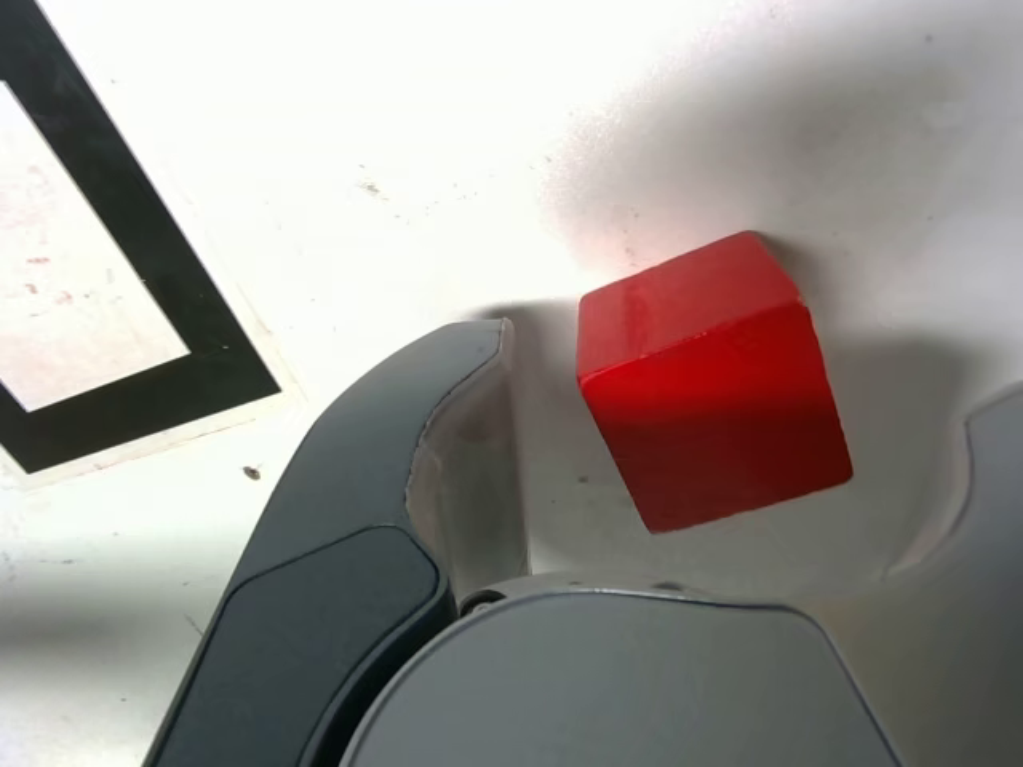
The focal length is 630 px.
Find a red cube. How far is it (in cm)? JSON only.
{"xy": [700, 376], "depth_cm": 10.6}
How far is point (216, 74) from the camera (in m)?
0.130
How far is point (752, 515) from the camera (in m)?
0.171
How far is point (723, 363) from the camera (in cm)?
10.4
